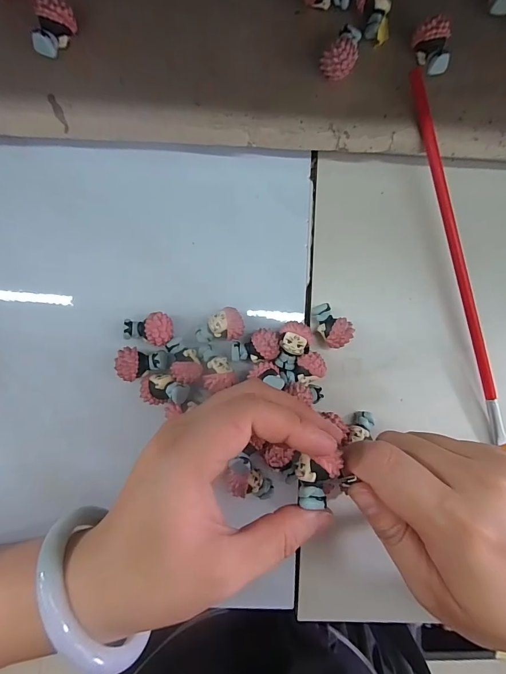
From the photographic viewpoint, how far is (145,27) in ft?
0.680

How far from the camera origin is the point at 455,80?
213mm

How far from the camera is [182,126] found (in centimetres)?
20.8

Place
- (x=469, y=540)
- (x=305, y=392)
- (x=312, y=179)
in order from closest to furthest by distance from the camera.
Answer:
1. (x=469, y=540)
2. (x=305, y=392)
3. (x=312, y=179)

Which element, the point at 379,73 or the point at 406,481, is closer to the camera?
the point at 406,481

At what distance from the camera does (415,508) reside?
0.130 m

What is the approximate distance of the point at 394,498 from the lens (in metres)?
0.134

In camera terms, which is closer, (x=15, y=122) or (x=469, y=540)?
(x=469, y=540)

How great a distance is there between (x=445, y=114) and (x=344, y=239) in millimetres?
94

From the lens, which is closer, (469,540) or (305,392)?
(469,540)

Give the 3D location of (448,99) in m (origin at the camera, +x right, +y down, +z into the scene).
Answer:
(0.120, -0.145, 0.213)

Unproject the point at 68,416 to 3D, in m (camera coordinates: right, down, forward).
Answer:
(-0.117, 0.050, 0.221)

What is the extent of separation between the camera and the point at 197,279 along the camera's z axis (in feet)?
0.741

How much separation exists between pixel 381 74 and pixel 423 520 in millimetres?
244

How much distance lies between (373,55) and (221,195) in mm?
126

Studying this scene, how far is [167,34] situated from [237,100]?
0.187 ft

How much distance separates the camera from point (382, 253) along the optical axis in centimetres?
23.0

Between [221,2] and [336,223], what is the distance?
0.148m

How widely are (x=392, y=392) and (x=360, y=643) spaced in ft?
0.921

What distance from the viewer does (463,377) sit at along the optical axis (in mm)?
229

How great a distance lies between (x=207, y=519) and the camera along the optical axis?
131mm

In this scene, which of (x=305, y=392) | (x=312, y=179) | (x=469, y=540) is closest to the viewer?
(x=469, y=540)

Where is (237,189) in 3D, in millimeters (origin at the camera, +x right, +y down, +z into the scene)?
(-10, -94, 222)
